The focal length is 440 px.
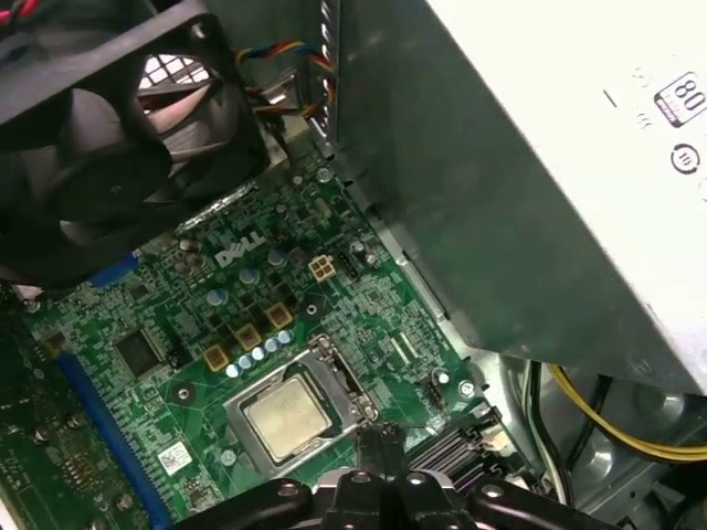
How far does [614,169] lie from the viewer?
8.9cm

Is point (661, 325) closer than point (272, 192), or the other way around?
point (661, 325)

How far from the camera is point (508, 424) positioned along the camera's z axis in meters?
0.230

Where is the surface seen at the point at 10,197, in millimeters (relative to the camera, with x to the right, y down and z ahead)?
(-93, -20, 117)

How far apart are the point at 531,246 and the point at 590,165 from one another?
0.028 meters

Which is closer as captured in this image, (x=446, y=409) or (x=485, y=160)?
(x=485, y=160)

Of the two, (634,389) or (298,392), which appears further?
(634,389)

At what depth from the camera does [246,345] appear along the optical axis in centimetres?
21.2

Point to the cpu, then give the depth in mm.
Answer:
(289,419), 211 mm

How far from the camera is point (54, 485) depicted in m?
0.158

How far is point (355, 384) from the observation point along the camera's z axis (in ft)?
0.713

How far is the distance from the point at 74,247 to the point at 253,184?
0.310 ft

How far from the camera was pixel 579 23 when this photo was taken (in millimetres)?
92

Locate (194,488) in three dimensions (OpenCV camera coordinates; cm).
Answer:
(-7.7, 10.6, 21.0)

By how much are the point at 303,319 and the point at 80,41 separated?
0.156 metres

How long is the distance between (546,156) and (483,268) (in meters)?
0.066

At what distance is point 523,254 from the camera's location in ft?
0.391

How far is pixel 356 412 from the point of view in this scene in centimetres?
21.6
